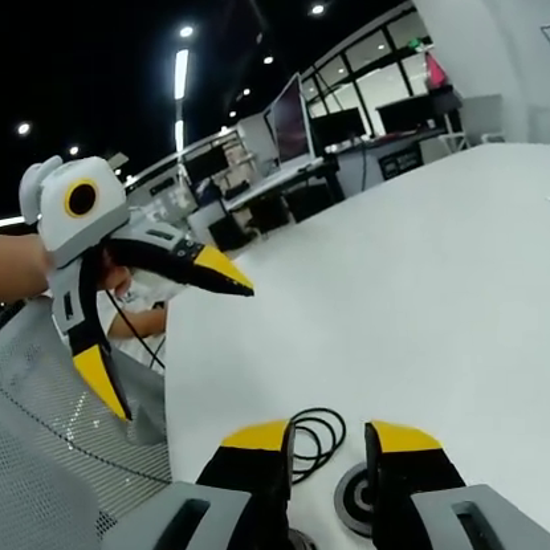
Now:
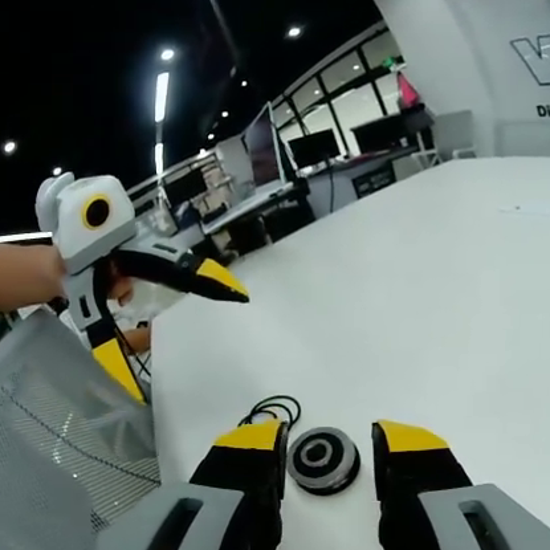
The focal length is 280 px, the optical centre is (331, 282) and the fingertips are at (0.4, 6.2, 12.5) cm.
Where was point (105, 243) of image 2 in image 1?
[93, 232]
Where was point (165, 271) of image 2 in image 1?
[160, 259]
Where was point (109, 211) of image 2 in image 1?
[95, 197]
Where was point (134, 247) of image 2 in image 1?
[126, 234]
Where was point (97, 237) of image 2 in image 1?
[83, 226]
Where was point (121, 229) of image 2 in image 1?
[110, 216]
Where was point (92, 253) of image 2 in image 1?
[79, 244]
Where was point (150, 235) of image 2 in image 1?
[144, 220]
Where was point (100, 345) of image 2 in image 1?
[80, 352]
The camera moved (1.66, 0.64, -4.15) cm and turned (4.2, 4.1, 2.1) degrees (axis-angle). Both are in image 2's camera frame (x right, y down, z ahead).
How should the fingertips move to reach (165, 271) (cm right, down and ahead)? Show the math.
Same point in image 1: (160, 259)
Lens distortion: too large to triangulate
Estimated depth ≈ 20.6 cm
Right of the camera ≈ -14.0 cm
Down from the camera ≈ -1.0 cm
Offset = (right, down, depth) - fingertips = (-14.0, -1.0, 20.6) - (0.4, 6.2, 12.5) = (-14.4, -7.2, 8.1) cm
Between the fingers? no
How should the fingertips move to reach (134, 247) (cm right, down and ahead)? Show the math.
Same point in image 1: (126, 234)
Lens distortion: too large to triangulate
Estimated depth ≈ 20.0 cm
Right of the camera ≈ -17.2 cm
Down from the camera ≈ -3.1 cm
Offset = (right, down, depth) - fingertips = (-17.2, -3.1, 20.0) - (0.4, 6.2, 12.5) = (-17.6, -9.3, 7.5) cm
Between the fingers? no
